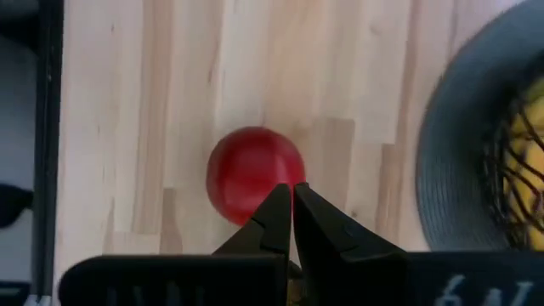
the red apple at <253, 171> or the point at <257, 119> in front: red apple at <253, 171>
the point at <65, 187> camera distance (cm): 25.8
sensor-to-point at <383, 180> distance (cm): 27.4
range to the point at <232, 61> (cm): 25.7
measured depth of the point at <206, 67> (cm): 25.6
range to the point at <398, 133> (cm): 27.1
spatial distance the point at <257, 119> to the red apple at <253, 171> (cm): 7.9
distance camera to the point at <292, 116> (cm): 26.5
